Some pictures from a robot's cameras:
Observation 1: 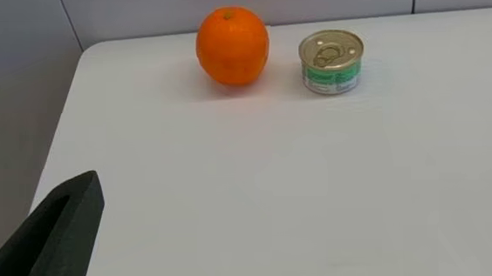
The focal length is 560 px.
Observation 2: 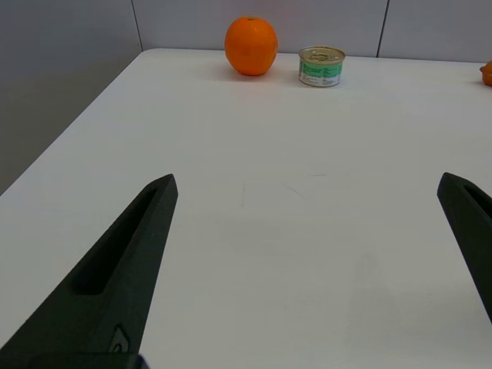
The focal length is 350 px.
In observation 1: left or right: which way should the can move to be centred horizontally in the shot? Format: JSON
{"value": "left"}
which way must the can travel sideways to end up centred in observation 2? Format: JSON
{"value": "left"}
